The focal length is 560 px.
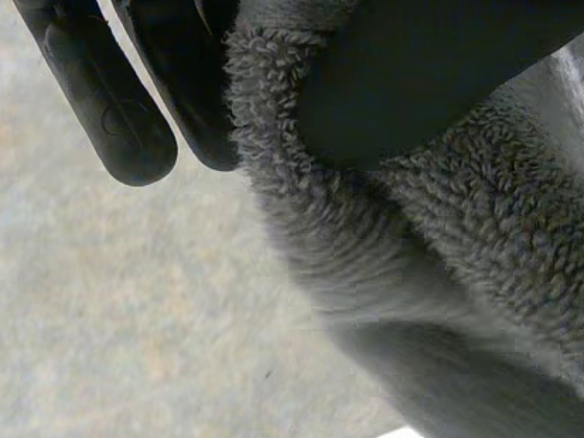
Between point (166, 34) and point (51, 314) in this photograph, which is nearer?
point (166, 34)

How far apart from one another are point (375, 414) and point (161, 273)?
269 millimetres

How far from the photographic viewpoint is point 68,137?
55.9 cm

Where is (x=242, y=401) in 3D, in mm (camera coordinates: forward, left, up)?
(584, 51, -187)

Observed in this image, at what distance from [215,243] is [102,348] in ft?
0.501

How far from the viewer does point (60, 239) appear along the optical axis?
0.559m

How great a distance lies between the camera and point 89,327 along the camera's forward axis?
1.849ft

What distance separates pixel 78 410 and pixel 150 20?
0.521 meters

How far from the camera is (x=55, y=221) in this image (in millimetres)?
558

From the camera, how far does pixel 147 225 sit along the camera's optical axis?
57.1cm

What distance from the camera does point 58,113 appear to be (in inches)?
21.97

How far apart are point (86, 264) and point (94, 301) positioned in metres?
0.038

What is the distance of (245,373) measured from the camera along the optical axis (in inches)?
23.00

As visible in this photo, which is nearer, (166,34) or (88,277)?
(166,34)

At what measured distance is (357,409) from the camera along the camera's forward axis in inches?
23.63

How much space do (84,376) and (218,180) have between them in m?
0.237

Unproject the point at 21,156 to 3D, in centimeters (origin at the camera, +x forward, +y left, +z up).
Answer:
(55.3, 27.3, 6.4)

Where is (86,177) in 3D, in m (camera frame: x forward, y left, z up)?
(0.562, 0.209, 0.043)

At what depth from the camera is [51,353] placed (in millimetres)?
559

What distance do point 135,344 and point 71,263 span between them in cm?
10.3

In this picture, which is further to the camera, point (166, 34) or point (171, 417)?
point (171, 417)
